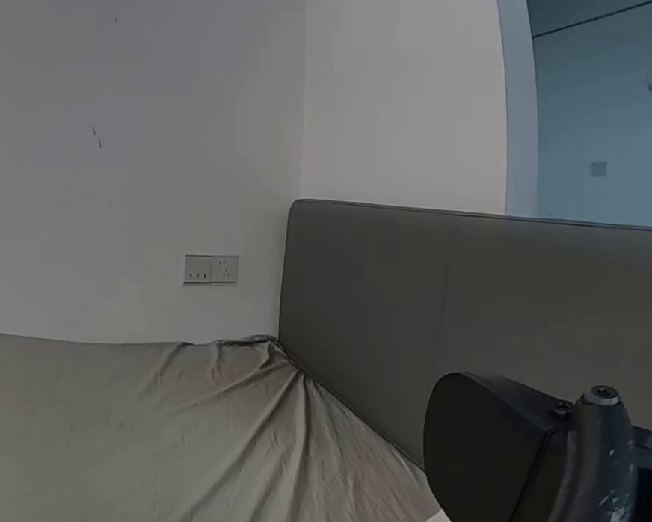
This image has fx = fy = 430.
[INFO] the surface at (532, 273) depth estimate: 61.7 centimeters
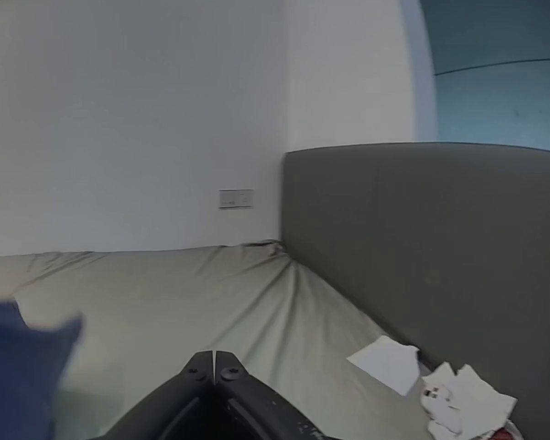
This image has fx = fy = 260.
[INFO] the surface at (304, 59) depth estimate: 114.3 centimeters
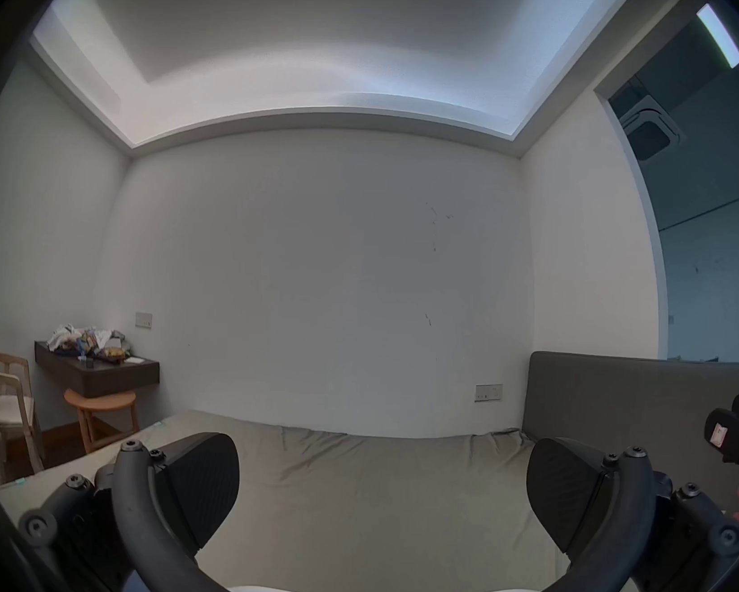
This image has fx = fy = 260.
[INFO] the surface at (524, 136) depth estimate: 127.3 centimeters
